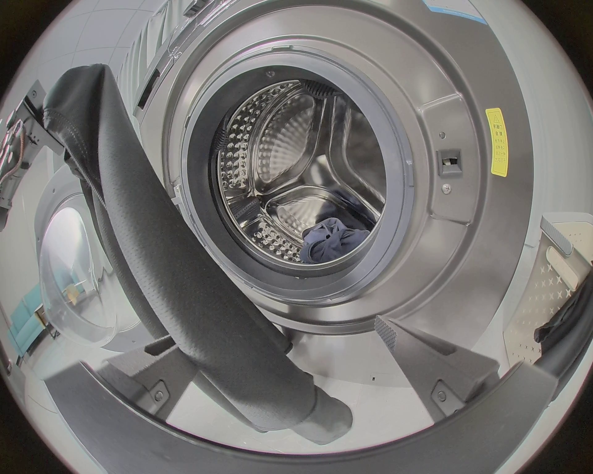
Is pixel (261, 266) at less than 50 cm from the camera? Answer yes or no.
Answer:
Yes.
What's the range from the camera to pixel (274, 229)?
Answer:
About 54.6 cm.
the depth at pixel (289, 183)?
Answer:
About 47.4 cm.
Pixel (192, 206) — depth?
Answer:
About 24.7 cm.
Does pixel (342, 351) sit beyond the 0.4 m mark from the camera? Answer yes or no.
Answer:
No.
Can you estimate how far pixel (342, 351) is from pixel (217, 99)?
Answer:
About 42.8 cm.
